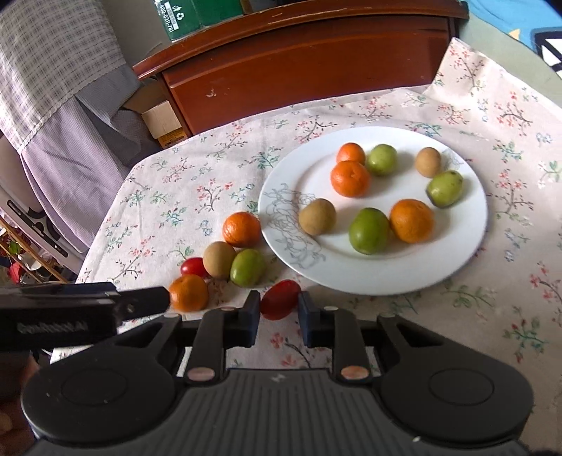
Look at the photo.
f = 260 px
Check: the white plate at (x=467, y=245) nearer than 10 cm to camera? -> No
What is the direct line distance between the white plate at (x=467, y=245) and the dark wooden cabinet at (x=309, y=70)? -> Approximately 30.5 cm
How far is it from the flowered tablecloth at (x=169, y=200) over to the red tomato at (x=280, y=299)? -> Approximately 24.5 cm
